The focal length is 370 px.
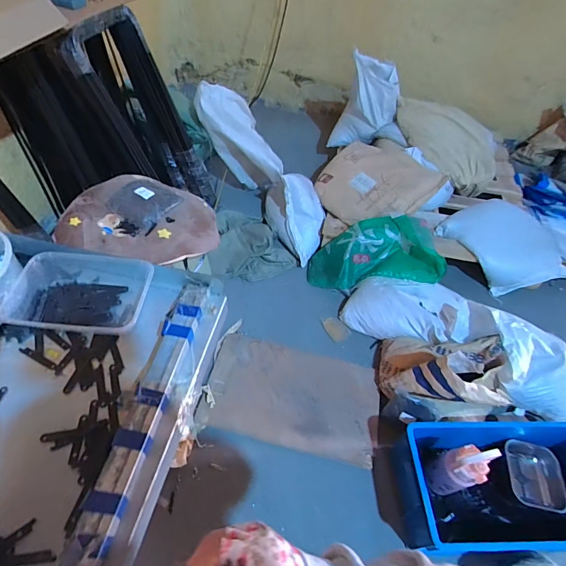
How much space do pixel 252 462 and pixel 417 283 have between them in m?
0.938

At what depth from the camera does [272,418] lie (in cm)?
124.7

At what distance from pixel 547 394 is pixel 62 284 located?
4.648 feet

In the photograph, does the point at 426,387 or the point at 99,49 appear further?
the point at 99,49

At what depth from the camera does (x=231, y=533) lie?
12.44 inches

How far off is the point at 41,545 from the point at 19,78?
146.5 cm

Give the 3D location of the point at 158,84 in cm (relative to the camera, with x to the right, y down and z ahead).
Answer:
(-48.7, -77.7, 146.5)

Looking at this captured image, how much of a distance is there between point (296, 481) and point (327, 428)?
0.194 metres

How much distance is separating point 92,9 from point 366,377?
1.465 meters

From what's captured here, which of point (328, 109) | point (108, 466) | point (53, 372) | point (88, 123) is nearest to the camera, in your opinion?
point (108, 466)

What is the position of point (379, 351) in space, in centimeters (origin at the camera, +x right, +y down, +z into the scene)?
(36.4, 25.8, 141.1)

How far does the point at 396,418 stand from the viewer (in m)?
1.223

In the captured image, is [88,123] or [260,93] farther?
[260,93]

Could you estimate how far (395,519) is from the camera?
1.058 meters

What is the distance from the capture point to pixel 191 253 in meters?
1.010

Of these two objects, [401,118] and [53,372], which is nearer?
[53,372]

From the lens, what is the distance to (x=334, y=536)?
1053mm

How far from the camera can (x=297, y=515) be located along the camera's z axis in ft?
3.510

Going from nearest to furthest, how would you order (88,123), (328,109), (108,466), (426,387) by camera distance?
(108,466)
(426,387)
(88,123)
(328,109)

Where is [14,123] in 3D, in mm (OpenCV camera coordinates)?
(-994, -590, 1389)

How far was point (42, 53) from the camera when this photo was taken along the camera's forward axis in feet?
3.831

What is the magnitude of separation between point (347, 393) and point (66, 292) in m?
0.999

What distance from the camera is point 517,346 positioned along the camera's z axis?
3.957 ft
